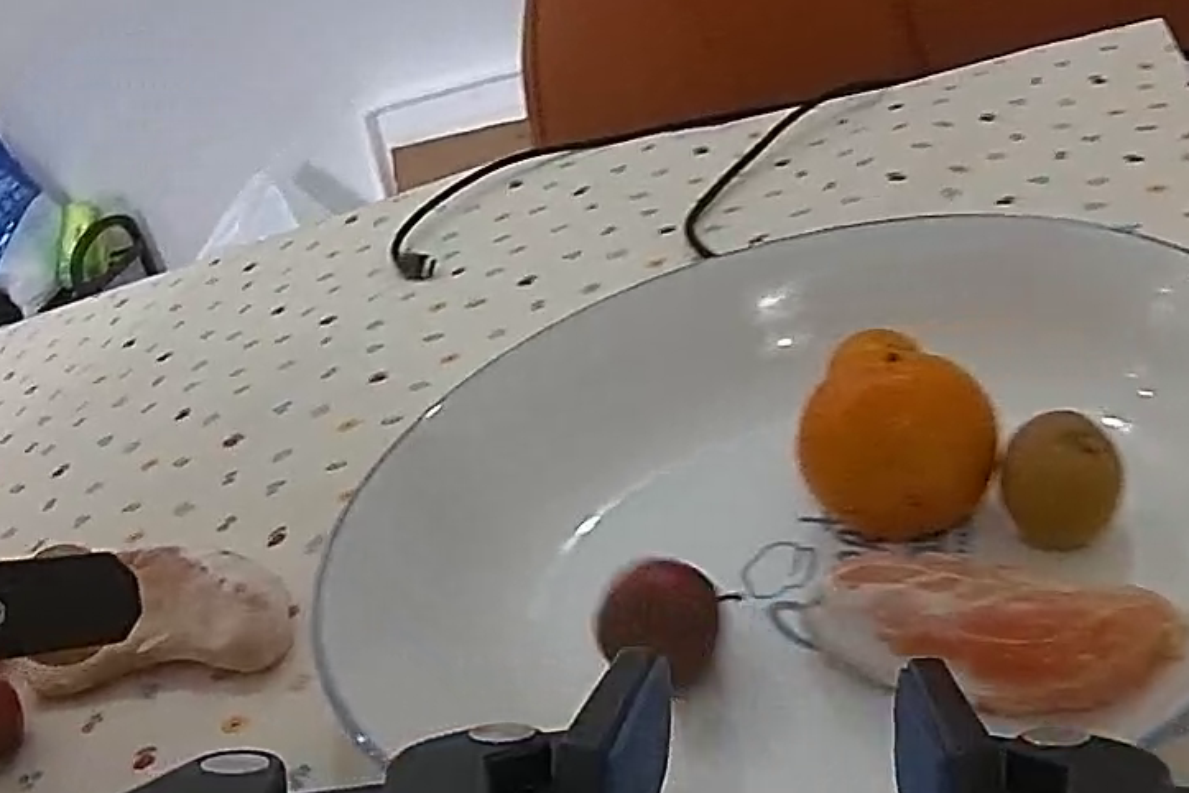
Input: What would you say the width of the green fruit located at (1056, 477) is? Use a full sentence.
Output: Width-wise, the green fruit located at (1056, 477) comes in at 2.5 cm.
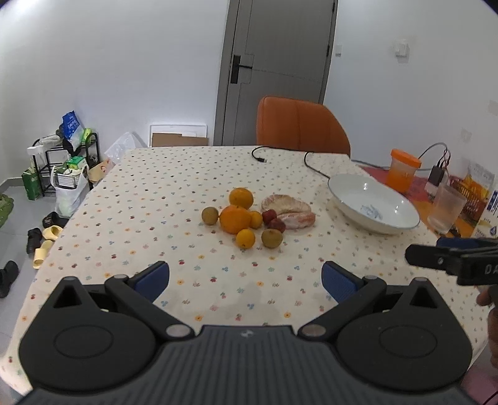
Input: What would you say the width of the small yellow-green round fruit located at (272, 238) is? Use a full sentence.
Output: Width-wise, the small yellow-green round fruit located at (272, 238) comes in at 2.8 cm.
